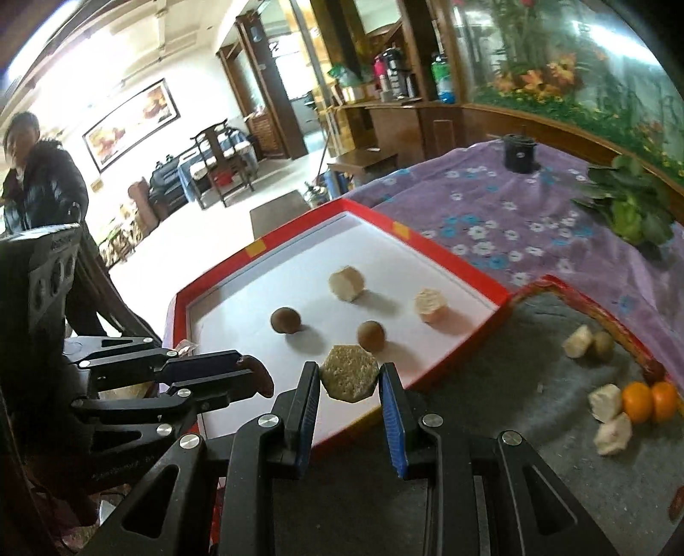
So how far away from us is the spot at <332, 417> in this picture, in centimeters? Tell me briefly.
That's 16.7 cm.
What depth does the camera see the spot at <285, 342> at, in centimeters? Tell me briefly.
22.0 cm.
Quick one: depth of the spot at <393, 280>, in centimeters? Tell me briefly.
Roughly 24.0 cm.
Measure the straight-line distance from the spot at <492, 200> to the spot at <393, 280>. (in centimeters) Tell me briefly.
approx 21.0 cm
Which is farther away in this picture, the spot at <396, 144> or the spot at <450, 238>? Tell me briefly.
the spot at <396, 144>
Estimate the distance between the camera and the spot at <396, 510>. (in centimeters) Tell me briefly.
Roughly 11.8 cm.
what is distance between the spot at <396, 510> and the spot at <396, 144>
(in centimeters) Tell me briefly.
That's roughly 170.2 cm.
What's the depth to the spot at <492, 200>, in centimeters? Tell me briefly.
30.4 cm from the camera.
